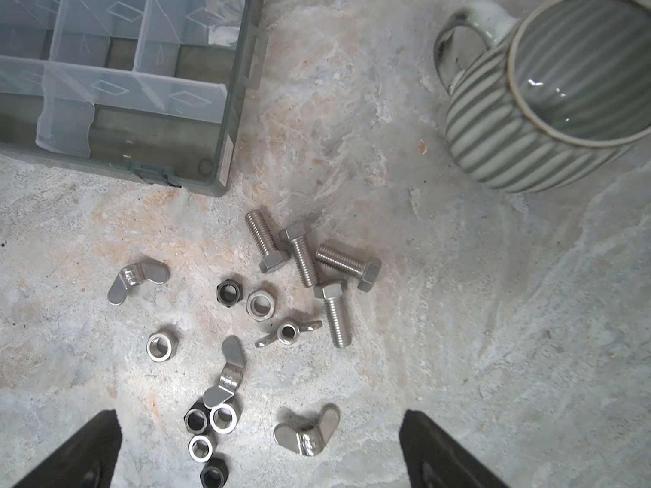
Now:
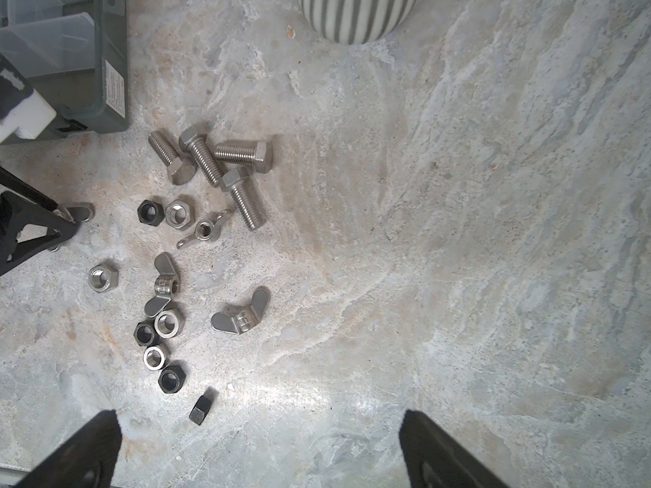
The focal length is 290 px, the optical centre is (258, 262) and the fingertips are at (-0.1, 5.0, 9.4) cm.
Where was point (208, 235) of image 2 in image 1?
[290, 340]
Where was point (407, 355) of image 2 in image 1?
out of view
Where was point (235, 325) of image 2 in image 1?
[300, 444]
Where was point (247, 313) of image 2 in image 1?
[315, 435]
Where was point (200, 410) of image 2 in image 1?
out of view
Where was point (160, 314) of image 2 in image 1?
[219, 406]
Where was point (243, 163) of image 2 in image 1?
[343, 273]
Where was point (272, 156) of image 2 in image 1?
[376, 274]
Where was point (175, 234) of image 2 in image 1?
[250, 320]
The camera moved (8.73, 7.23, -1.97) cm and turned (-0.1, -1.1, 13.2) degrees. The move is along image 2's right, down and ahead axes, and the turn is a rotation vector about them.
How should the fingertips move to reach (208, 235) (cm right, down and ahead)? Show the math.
Match in image 1: (290, 340)
Lens distortion: small
With the camera's turn undone = (290, 340) rotated by (0.1, 1.1, -13.2) degrees = (313, 330)
Parallax in x = 313 − 208 = 105 px
Pixels from centre = 313 − 258 = 55 px
Depth = (focal length × move right − pixels from centre × move ahead) / parallax = (290 × 8.73 − 55 × (-1.97)) / 105 = (2531.7 − (-108.35)) / 105 = 2640.05 / 105 = 25.1 cm
Right of the camera ≈ -4.4 cm
Down from the camera ≈ -2.2 cm
Offset = (right, down, depth) − fingertips = (-4.4, -2.2, 25.1) − (-0.1, 5.0, 9.4) = (-4.3, -7.2, 15.7) cm
Between the fingers? no
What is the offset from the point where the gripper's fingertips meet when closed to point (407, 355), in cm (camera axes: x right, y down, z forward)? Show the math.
Match in image 1: out of view, so can't triangulate
Depth ≈ 24.0 cm
Right of the camera ≈ 12.4 cm
Down from the camera ≈ 7.1 cm
Offset = (right, down, depth) − fingertips = (12.4, 7.1, 24.0) − (-0.1, 5.0, 9.4) = (12.5, 2.1, 14.6) cm
Between the fingers? no
